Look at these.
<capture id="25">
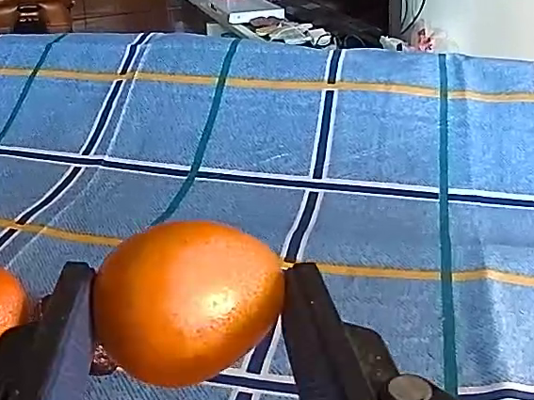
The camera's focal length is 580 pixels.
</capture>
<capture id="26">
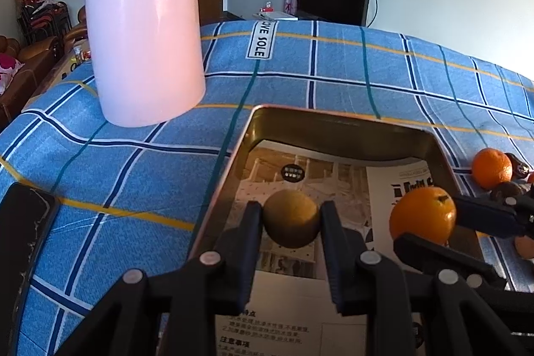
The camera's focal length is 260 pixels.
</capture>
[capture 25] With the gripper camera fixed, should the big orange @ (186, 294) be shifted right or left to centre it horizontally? right
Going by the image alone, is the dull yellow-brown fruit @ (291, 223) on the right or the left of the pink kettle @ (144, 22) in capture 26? right
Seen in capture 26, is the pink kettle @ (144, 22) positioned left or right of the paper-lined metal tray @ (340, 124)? left
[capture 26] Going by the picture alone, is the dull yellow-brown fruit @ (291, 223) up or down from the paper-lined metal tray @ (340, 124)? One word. down
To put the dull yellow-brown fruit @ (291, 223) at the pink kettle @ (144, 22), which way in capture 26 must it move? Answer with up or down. up
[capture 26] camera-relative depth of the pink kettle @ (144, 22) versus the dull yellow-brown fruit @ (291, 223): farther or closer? farther
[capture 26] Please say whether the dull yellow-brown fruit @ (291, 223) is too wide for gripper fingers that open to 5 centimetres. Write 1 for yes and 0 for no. 0
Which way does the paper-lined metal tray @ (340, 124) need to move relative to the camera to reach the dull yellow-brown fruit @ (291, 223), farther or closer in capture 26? closer
